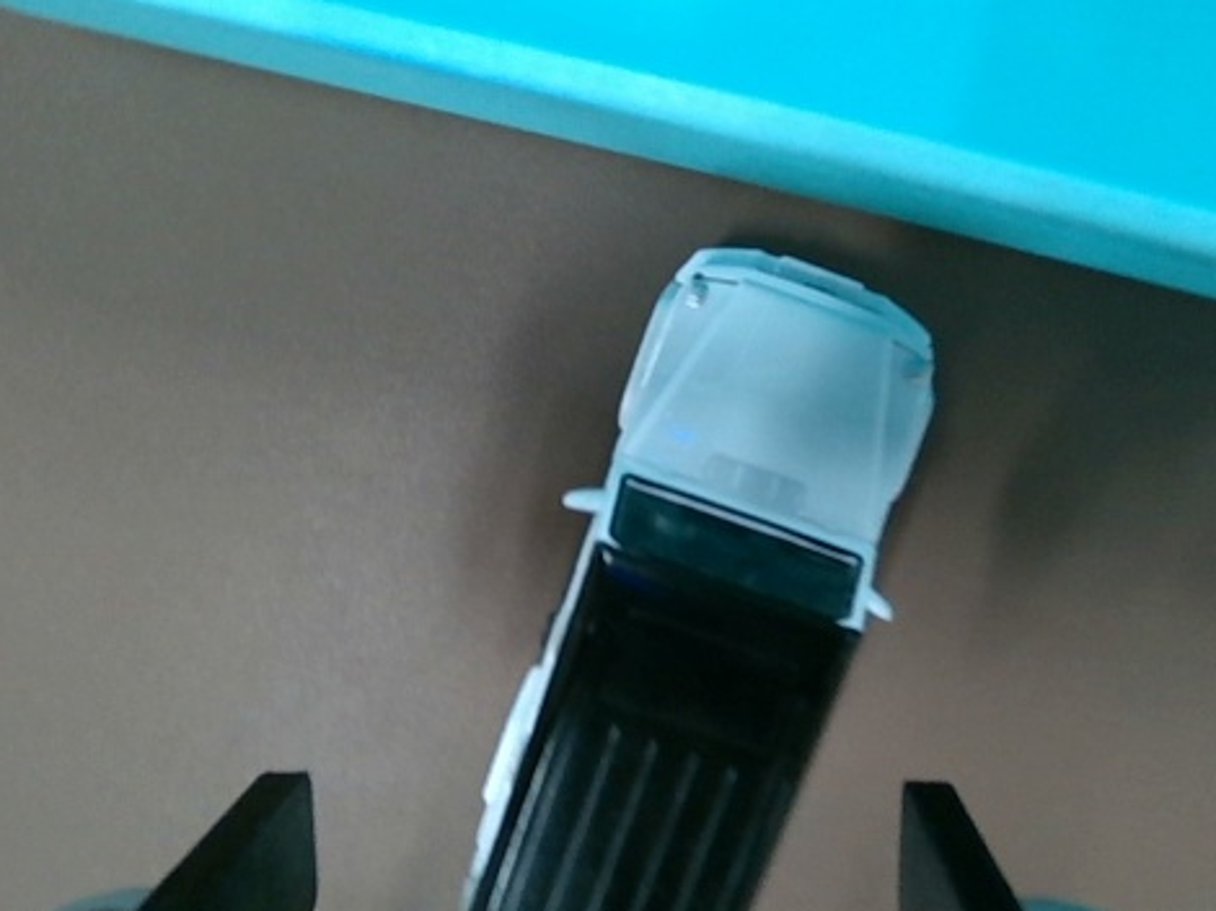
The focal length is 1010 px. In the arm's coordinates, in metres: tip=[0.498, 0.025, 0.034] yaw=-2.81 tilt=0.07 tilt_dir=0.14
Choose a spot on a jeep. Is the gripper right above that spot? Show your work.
Jeep: pixel (715, 614)
Where the gripper would land: (615, 800)
Gap right in the picture ~ 0.016 m
Gap up in the picture ~ 0.035 m
Picture right, in the arm's axes = (cos(yaw), sin(yaw)) = (cos(-2.81), sin(-2.81)) = (-0.946, -0.326)
Picture up, in the arm's axes = (-sin(yaw), cos(yaw)) = (0.326, -0.946)
Move = gap right * picture right + gap up * picture up = 0.016 * (-0.946, -0.326) + 0.035 * (0.326, -0.946) = (-0.004, -0.038) m
Target = tip + move = (0.498, 0.025) + (-0.004, -0.038) = (0.494, -0.013) m
Length of the move = sqrt((-0.004)**2 + (-0.038)**2) = 0.038 m
Lined up (within 0.02 m)? 0.038 >= 0.02, so no
